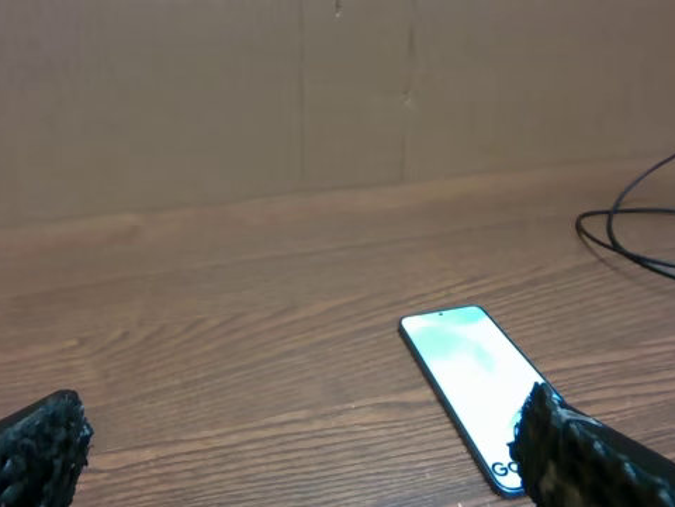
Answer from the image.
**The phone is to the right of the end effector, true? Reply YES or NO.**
YES.

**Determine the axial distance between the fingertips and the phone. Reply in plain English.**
In the gripper's forward direction, the gap from the tips to the phone measures 179 millimeters.

